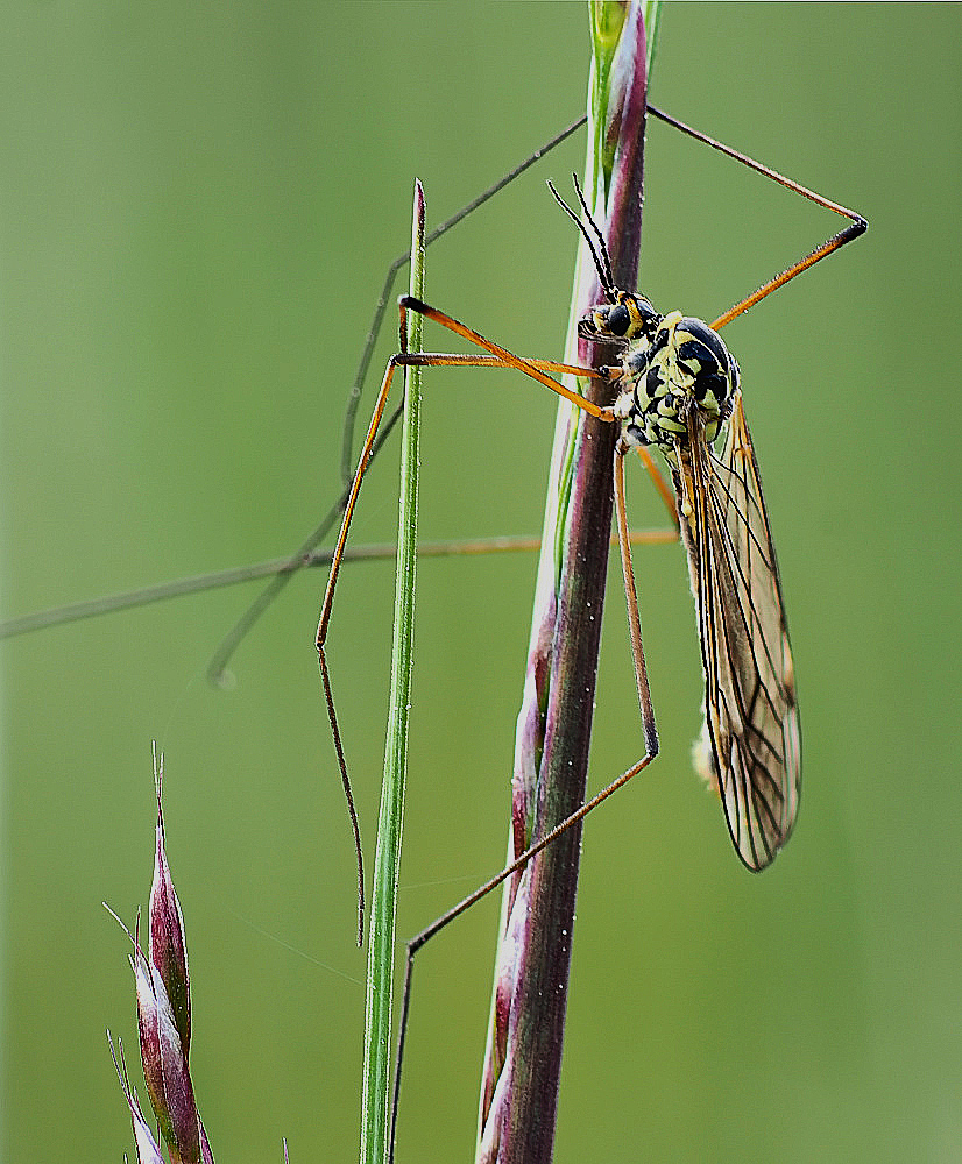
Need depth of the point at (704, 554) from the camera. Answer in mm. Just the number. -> 47
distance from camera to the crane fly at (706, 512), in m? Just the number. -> 0.047
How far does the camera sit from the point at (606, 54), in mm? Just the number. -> 36
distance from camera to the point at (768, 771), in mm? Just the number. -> 48
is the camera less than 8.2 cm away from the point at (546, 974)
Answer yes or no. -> Yes
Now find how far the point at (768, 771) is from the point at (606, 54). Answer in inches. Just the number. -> 0.8
